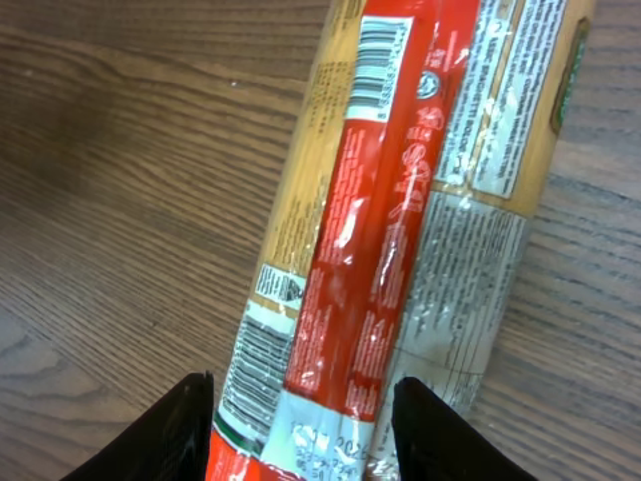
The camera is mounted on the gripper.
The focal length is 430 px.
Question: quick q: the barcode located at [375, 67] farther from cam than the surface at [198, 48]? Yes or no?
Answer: No.

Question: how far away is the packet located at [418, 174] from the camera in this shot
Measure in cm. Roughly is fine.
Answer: 12 centimeters.

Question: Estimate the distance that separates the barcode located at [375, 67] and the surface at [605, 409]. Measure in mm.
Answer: 125 millimeters.

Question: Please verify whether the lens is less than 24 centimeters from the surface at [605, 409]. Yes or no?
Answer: Yes.

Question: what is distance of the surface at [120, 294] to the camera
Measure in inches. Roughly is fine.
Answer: 8 inches.

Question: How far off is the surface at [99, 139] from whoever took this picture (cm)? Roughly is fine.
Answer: 22 centimeters.

